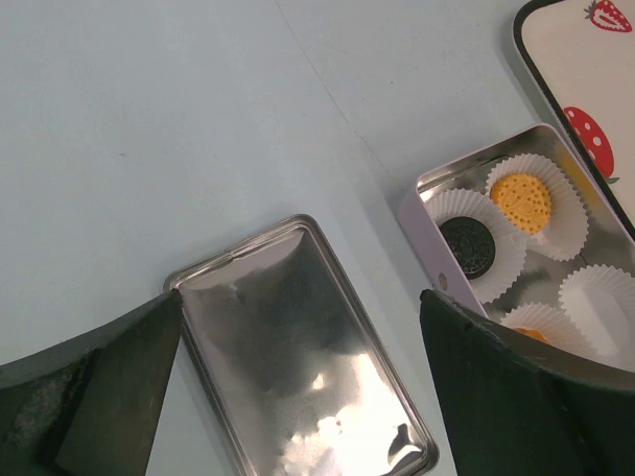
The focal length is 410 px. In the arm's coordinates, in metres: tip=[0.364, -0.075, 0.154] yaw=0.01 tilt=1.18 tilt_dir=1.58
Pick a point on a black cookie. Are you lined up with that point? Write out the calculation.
Black cookie: pixel (469, 239)
Where the gripper would land if lowered vertically: (298, 339)
Error right in the image ≈ 0.123 m
Error up in the image ≈ 0.070 m
Image right, in the arm's axes = (cos(yaw), sin(yaw)) = (cos(0.01), sin(0.01)) = (1.000, 0.010)
Image up, in the arm's axes = (-sin(yaw), cos(yaw)) = (-0.010, 1.000)
Move = error right · image right + error up · image up = 0.123 · (1.000, 0.010) + 0.070 · (-0.010, 1.000) = (0.122, 0.071) m
New position = tip + move = (0.364, -0.075) + (0.122, 0.071) = (0.486, -0.004) m
Distance to move = √(0.122² + 0.071²) = 0.141 m
Lined up (within 0.02 m)? 0.141 ≥ 0.02, so no
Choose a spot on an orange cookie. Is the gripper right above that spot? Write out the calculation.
Orange cookie: pixel (520, 195)
Where the gripper would land if lowered vertically: (298, 339)
Error right in the image ≈ 0.163 m
Error up in the image ≈ 0.101 m
Image right, in the arm's axes = (cos(yaw), sin(yaw)) = (cos(0.01), sin(0.01)) = (1.000, 0.010)
Image up, in the arm's axes = (-sin(yaw), cos(yaw)) = (-0.010, 1.000)
Move = error right · image right + error up · image up = 0.163 · (1.000, 0.010) + 0.101 · (-0.010, 1.000) = (0.162, 0.103) m
New position = tip + move = (0.364, -0.075) + (0.162, 0.103) = (0.526, 0.028) m
Distance to move = √(0.162² + 0.103²) = 0.192 m
Lined up (within 0.02 m)? 0.192 ≥ 0.02, so no
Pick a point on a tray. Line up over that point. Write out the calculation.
Tray: pixel (323, 423)
Where the gripper would land if lowered vertically: (298, 339)
Error right in the image ≈ 0.015 m
Error up in the image ≈ -0.054 m
Image right, in the arm's axes = (cos(yaw), sin(yaw)) = (cos(0.01), sin(0.01)) = (1.000, 0.010)
Image up, in the arm's axes = (-sin(yaw), cos(yaw)) = (-0.010, 1.000)
Move = error right · image right + error up · image up = 0.015 · (1.000, 0.010) + (-0.054) · (-0.010, 1.000) = (0.016, -0.054) m
New position = tip + move = (0.364, -0.075) + (0.016, -0.054) = (0.380, -0.129) m
Distance to move = √(0.016² + (-0.054)²) = 0.056 m
Already lined up (within 0.02 m)? 0.056 ≥ 0.02, so no
